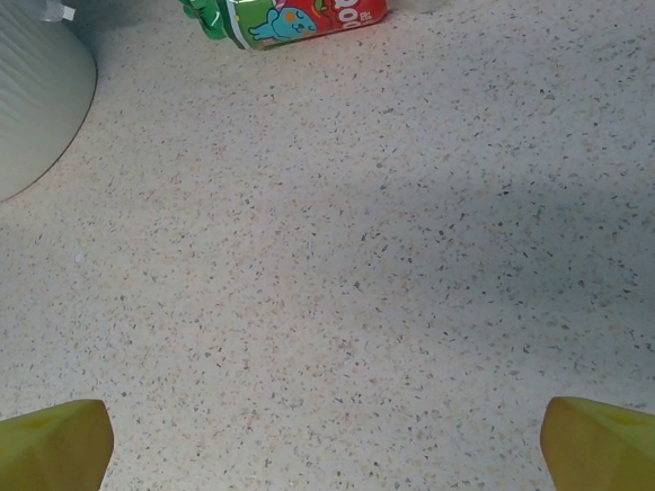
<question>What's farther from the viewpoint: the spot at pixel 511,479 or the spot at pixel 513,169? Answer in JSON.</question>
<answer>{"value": "spot at pixel 513,169"}</answer>
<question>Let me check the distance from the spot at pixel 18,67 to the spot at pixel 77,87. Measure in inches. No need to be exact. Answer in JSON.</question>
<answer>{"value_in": 2}</answer>
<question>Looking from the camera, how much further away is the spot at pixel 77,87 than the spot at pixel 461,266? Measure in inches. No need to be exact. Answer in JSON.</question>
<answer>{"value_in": 7}</answer>
